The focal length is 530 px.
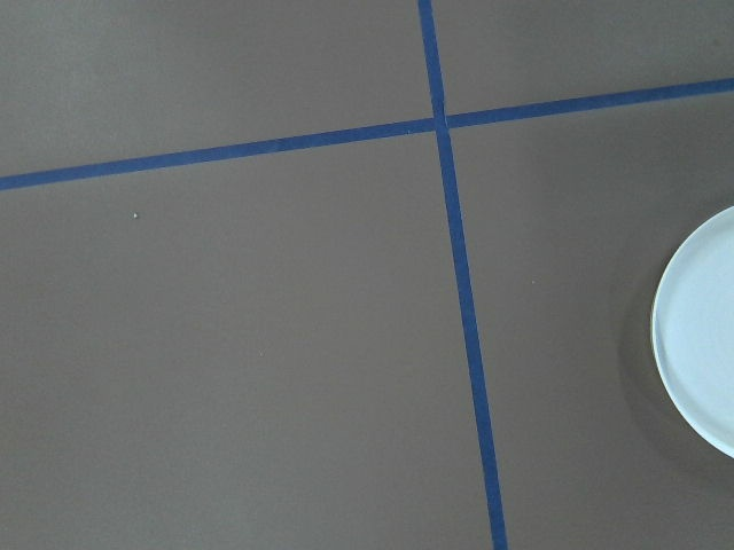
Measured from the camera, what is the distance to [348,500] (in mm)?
381

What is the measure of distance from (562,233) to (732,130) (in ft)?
0.473

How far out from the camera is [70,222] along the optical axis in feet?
1.311

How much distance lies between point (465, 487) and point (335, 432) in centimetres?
10.0

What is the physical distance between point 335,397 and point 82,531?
0.210m

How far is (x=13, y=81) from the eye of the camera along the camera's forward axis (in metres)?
0.407

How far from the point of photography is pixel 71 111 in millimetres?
404

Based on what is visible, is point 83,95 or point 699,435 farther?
point 83,95

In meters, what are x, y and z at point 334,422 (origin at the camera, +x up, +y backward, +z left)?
(-0.105, -0.384, 0.024)

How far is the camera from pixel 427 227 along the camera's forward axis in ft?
1.275

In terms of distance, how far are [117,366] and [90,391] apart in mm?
28

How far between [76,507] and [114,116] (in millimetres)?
292

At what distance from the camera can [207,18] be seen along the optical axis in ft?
1.326

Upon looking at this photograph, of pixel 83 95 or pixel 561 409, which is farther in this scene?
pixel 83 95

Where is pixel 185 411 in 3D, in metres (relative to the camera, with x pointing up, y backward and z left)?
(-0.098, -0.389, 0.133)

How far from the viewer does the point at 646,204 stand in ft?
1.257

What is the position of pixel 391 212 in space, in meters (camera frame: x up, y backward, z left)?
(0.048, -0.390, -0.018)

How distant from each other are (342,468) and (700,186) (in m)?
0.328

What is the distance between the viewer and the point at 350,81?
39.7 centimetres

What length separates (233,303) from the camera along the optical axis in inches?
15.41
